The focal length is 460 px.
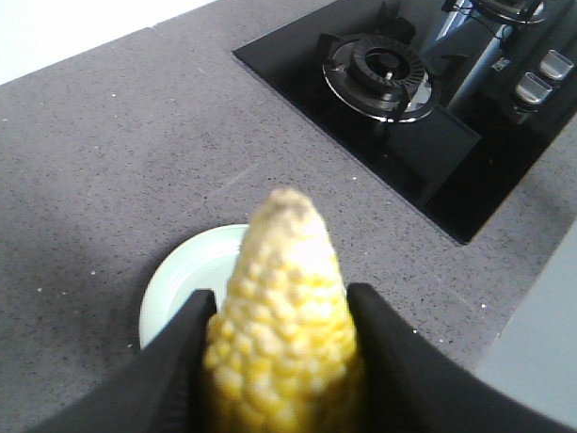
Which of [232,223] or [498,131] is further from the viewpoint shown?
[498,131]

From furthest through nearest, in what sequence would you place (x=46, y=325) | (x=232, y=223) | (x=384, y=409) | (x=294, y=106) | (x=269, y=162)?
(x=294, y=106)
(x=269, y=162)
(x=232, y=223)
(x=46, y=325)
(x=384, y=409)

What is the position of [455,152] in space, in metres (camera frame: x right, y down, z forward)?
(0.221, -0.086, 0.620)

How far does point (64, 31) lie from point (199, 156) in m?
0.224

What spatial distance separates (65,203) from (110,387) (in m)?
0.441

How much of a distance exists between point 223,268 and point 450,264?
0.836 ft

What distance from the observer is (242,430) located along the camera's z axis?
9.0cm

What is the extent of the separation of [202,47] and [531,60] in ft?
1.776

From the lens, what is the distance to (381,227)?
1.753ft

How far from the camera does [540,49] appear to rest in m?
0.800

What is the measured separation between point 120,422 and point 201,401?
3.2 cm

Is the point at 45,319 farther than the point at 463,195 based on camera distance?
No

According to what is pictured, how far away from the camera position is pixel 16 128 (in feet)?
1.648

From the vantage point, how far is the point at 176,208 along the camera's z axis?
492 millimetres

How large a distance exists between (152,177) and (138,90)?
134mm

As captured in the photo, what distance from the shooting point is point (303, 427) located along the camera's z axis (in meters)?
0.089

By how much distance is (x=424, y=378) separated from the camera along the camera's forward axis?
0.253 feet

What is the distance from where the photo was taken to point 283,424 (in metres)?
0.089

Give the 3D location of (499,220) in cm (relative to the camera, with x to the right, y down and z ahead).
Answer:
(25.8, 0.5, 57.7)

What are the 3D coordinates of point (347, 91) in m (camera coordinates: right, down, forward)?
(0.080, -0.169, 0.625)

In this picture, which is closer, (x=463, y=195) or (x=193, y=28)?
(x=463, y=195)

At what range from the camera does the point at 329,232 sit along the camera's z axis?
0.515 meters

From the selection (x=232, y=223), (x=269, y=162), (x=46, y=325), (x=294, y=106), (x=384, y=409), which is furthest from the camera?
(x=294, y=106)
